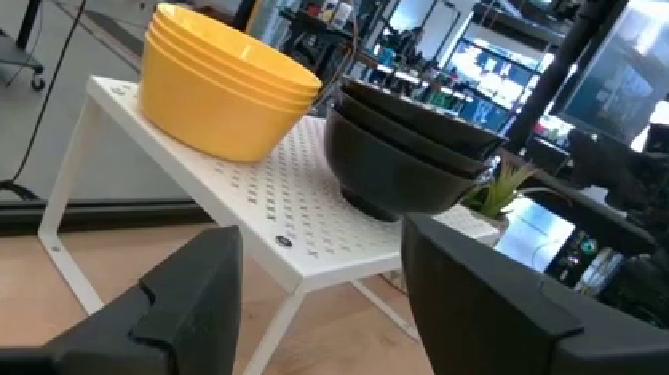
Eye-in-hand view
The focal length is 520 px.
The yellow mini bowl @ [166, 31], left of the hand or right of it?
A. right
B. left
B.
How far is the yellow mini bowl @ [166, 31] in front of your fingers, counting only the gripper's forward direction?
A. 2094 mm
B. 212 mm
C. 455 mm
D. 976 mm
B.
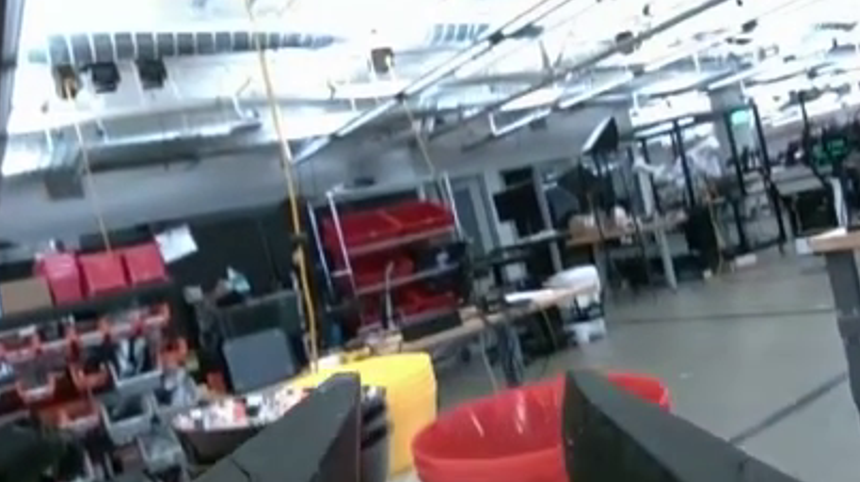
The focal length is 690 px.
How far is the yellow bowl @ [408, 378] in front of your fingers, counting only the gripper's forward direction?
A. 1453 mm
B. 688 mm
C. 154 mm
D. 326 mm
D.
